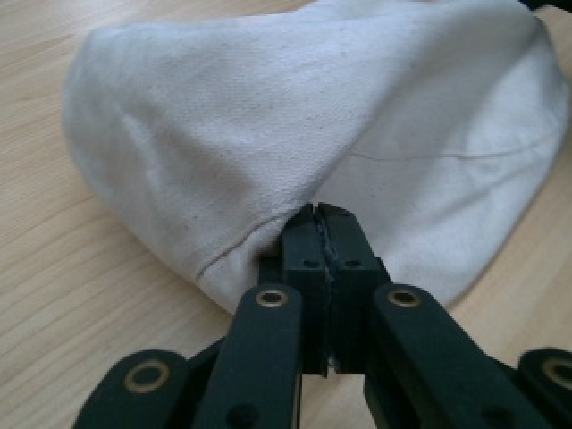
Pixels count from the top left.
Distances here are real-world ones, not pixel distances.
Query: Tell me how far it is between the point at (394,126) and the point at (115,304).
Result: approx 13.2 cm
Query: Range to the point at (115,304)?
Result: I'd say 15.4 cm.
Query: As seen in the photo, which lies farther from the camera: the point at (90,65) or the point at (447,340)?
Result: The point at (90,65) lies farther out.
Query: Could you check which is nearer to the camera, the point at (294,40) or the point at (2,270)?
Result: Looks like the point at (294,40).
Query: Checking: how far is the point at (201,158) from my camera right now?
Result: Estimated at 9.6 cm.
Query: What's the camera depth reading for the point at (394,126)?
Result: Approximately 15.4 cm.
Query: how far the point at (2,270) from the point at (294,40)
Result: My estimate is 15.3 cm.
